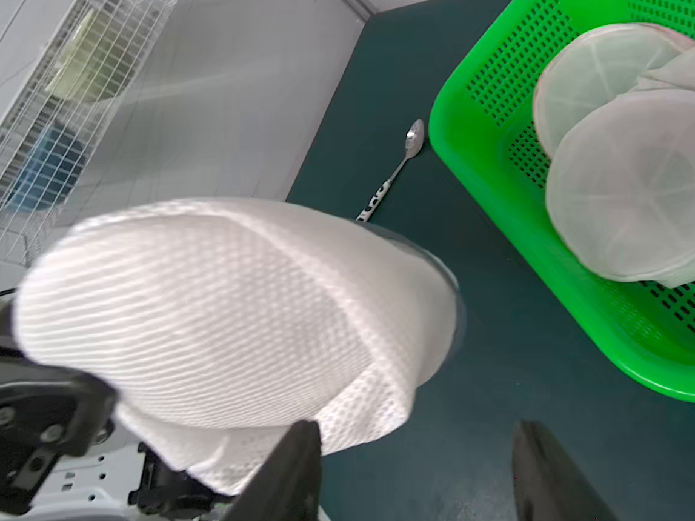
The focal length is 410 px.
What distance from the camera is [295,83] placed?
2.636ft

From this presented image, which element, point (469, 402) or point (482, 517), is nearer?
point (482, 517)

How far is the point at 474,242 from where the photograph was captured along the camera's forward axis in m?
0.463

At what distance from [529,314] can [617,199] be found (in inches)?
5.12

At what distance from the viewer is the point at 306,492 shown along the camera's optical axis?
95 mm

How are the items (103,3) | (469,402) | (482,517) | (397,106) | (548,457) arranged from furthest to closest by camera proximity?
(397,106) > (103,3) > (469,402) > (482,517) > (548,457)

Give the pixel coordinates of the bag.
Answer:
(222,312)

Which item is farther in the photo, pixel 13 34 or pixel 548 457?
pixel 13 34

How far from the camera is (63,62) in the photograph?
560 millimetres

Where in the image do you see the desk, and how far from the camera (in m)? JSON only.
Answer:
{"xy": [474, 363], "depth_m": 0.419}

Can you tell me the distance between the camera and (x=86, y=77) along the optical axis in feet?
1.875

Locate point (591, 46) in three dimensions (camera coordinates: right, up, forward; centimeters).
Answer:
(25.5, 20.8, 37.6)

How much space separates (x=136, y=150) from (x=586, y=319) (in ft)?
2.296

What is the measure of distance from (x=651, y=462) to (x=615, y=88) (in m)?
0.316

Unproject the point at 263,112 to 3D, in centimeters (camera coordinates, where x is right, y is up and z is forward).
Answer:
(-15.5, 26.6, 78.8)

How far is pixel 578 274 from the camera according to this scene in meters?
0.300

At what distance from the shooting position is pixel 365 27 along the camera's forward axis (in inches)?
33.17

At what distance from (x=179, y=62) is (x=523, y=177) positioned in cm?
58.9

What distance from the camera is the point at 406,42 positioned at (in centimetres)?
71.0
